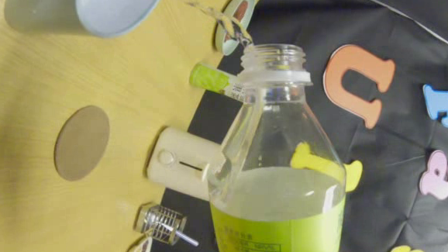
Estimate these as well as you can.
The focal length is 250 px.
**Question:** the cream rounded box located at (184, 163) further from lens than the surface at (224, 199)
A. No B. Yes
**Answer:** B.

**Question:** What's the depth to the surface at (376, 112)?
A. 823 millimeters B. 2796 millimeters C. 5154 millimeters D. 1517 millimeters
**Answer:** A.

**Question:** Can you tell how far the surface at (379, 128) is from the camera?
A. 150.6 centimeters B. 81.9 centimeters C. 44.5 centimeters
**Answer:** B.

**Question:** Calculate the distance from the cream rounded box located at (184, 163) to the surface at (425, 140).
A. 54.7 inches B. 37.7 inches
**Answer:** B.

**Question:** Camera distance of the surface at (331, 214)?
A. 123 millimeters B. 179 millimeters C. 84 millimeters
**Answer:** C.

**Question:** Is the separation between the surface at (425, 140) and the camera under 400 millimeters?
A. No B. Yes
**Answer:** A.

